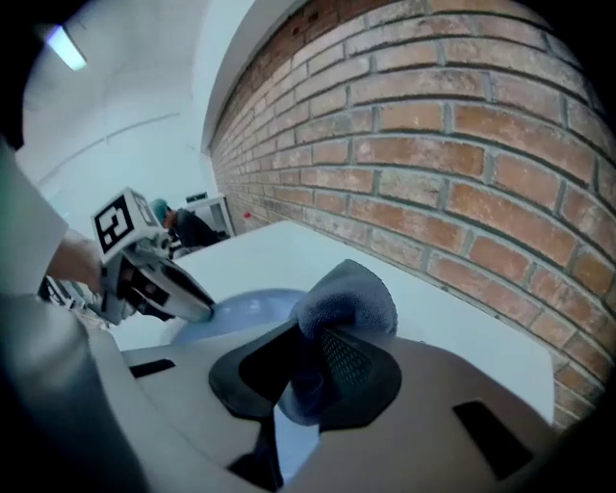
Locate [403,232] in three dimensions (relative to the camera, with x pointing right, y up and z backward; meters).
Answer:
(0.180, 0.030, -0.243)

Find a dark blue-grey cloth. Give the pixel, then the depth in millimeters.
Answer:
(346, 298), 96 millimeters

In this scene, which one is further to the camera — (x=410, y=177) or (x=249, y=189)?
(x=249, y=189)

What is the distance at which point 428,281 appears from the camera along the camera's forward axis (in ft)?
0.750

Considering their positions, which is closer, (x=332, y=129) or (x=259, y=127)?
(x=332, y=129)

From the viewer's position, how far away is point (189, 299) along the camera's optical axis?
0.485 ft

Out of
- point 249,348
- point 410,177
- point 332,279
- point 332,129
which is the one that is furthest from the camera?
point 332,129

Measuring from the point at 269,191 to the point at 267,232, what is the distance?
238 millimetres

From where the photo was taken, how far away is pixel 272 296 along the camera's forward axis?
0.605ft

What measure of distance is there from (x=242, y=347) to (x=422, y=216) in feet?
0.949

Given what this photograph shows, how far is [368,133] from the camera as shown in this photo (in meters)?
0.219

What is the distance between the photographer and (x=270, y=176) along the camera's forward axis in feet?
1.813

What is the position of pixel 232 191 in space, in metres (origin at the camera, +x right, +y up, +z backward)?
(-0.672, 0.512, -1.161)

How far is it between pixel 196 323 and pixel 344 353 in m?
0.195

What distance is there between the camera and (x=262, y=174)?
0.607m

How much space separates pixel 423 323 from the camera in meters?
0.174

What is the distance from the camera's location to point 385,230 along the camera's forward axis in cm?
27.2

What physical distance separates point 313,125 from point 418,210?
1.028 feet
